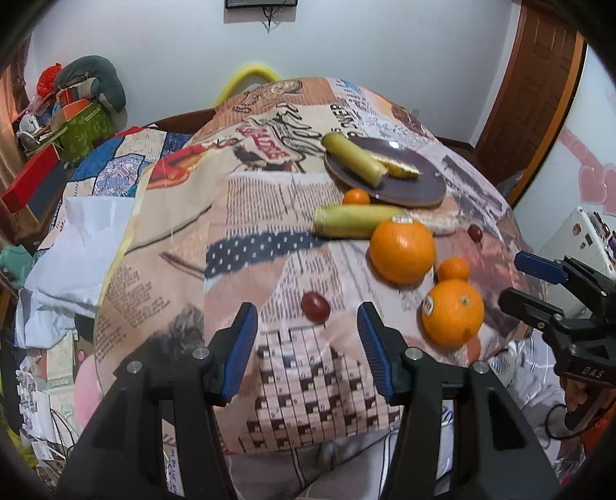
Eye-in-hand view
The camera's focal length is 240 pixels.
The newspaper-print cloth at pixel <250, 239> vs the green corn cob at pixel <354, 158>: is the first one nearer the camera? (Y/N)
Y
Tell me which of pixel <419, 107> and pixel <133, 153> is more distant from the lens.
pixel <419, 107>
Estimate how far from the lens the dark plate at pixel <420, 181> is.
339 mm
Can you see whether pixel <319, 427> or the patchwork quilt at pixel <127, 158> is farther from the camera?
the patchwork quilt at pixel <127, 158>
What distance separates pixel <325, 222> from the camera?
233 mm
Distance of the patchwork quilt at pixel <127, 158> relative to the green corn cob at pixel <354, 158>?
797 mm
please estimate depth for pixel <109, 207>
403 mm
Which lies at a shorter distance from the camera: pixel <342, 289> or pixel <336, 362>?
pixel <336, 362>
